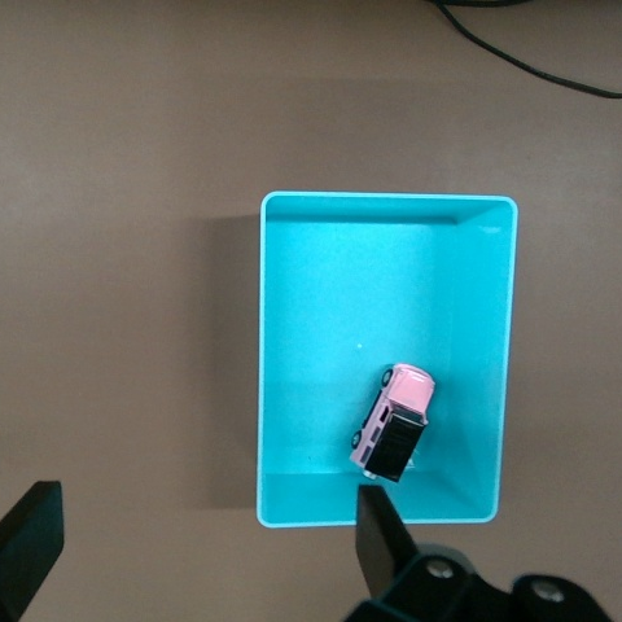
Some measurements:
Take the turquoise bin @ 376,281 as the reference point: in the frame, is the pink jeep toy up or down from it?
down

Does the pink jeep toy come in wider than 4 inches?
no

